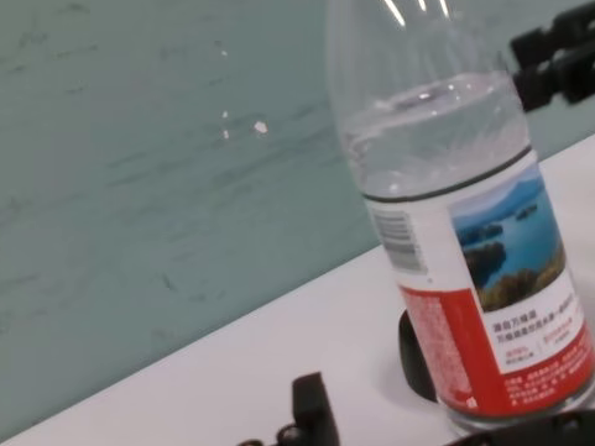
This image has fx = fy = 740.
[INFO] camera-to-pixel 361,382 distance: 40.3 cm
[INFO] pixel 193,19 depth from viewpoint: 50.5 cm
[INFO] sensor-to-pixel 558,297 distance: 25.9 cm
